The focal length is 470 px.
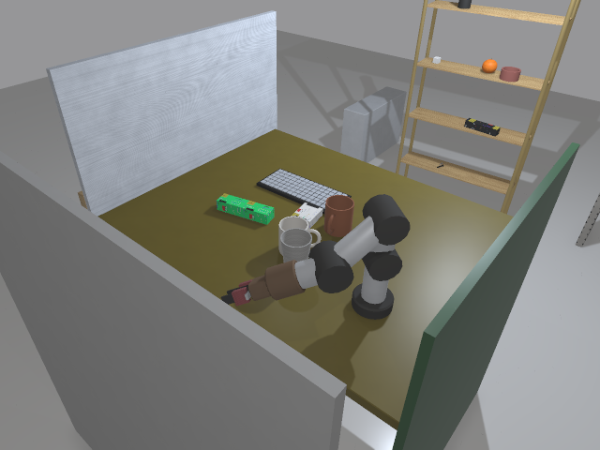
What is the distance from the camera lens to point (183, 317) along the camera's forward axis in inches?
23.62

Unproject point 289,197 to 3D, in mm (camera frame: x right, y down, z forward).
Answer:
(-36, -91, 1547)

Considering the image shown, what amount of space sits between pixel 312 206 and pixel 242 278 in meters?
0.364

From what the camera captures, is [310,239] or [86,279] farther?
[310,239]

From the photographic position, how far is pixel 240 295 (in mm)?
1013

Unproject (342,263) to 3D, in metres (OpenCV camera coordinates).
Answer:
(0.086, 0.079, 0.955)

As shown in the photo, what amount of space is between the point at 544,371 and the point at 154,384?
1.837 metres

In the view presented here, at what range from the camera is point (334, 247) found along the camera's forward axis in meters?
0.992

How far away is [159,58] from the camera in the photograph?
141.2 cm

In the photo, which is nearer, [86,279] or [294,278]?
[86,279]

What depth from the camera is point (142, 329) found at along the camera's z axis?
28.51 inches

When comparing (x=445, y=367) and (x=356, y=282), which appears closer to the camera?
(x=445, y=367)

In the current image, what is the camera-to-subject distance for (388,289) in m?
1.173

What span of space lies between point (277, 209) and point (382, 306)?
1.724ft

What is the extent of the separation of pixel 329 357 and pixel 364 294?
179 mm

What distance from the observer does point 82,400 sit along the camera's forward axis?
1.368 meters

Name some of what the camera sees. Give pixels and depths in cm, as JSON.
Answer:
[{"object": "keyboard", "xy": [298, 188], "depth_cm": 158.1}, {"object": "mug", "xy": [338, 218], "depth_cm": 135.7}, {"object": "cup", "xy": [295, 240], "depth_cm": 125.4}, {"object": "box", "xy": [308, 214], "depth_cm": 144.1}]

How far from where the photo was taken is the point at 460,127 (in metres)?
2.633
